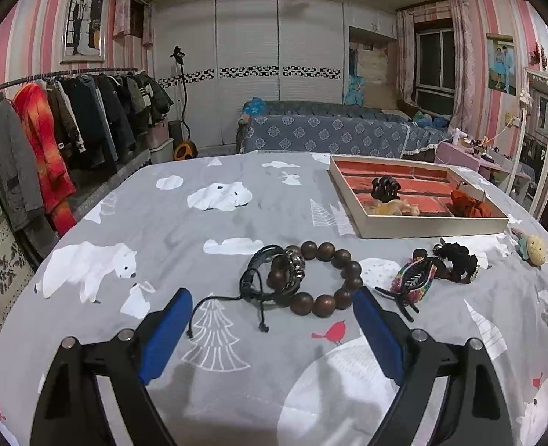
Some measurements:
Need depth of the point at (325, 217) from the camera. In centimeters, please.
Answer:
about 31.6 cm
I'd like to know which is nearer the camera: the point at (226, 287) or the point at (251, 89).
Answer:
the point at (226, 287)
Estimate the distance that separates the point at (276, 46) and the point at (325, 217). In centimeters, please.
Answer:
about 345.1 cm
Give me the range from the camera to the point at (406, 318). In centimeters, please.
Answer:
about 17.0 cm
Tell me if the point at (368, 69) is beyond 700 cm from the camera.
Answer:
no
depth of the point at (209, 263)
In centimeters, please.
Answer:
about 23.8 cm
